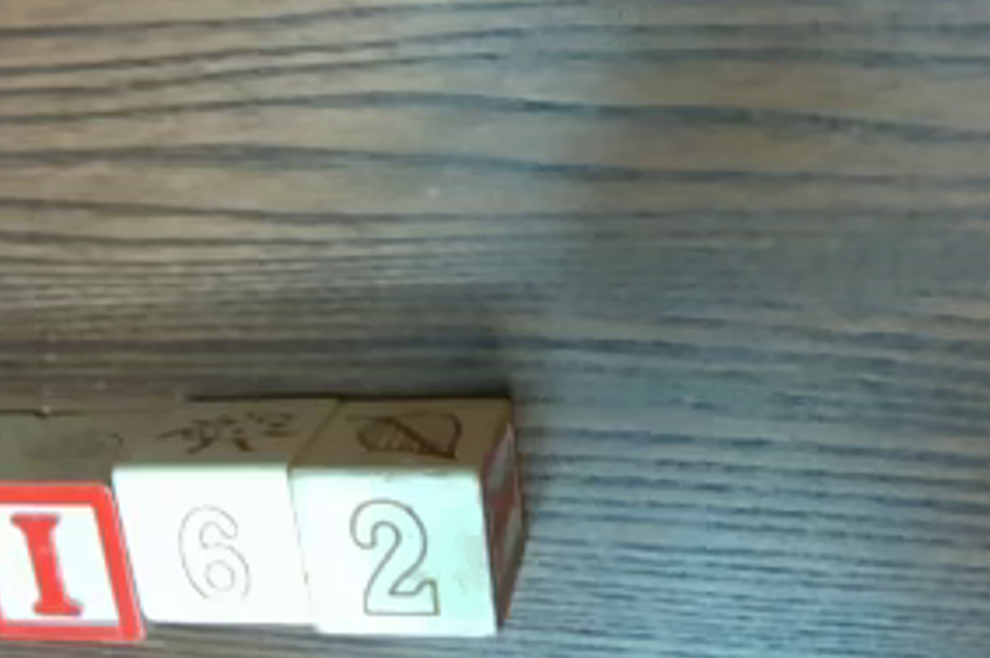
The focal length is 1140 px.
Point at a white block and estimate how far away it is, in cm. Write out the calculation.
Position in the image: (197, 477)
Edge pixels: (217, 622), (222, 405)
Size in pixels = √((222 - 217)² + (622 - 405)²) = 217 px
True size ≈ 3.7 cm
Distance from the camera = focal length · true size / size in pixels = 1140 · 3.7 / 217 = 19.4 cm
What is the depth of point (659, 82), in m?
0.173
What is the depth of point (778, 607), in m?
0.199
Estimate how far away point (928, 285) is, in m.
0.175
